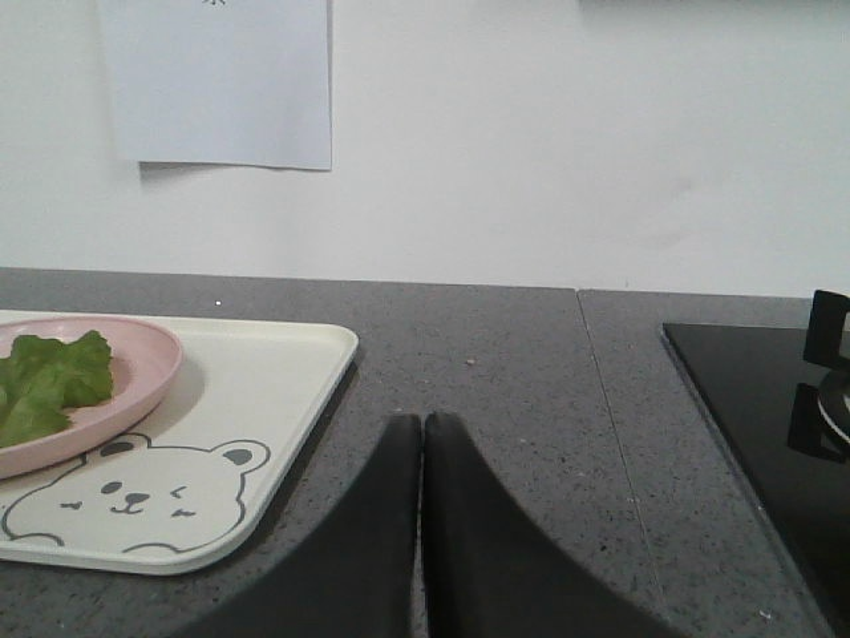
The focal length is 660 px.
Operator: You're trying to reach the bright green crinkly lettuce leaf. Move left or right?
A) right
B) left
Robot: B
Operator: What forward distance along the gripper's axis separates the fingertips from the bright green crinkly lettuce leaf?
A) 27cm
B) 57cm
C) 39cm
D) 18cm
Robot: A
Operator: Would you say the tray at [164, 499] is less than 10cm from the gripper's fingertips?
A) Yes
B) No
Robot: B
